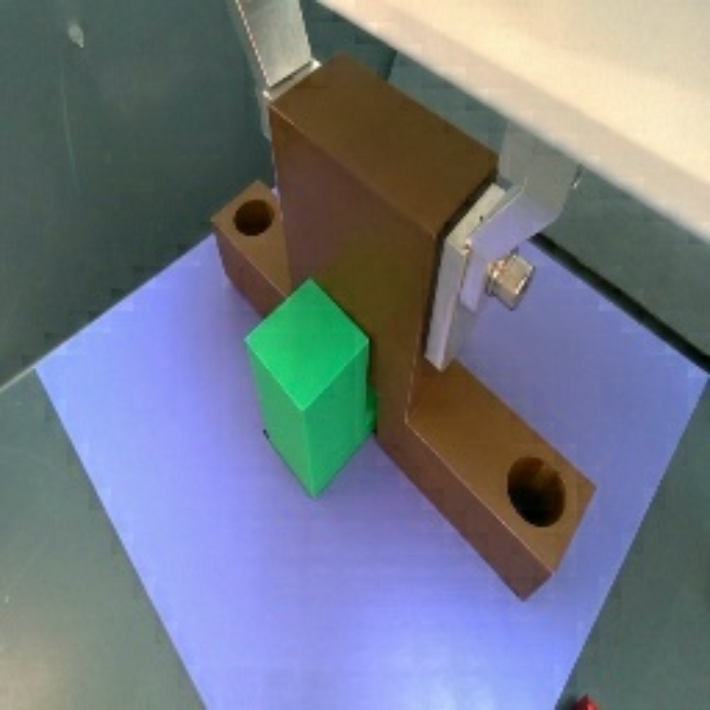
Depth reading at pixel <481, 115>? 33.6cm.
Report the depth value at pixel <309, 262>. 15.4cm.
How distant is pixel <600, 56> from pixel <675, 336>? 28.7cm.
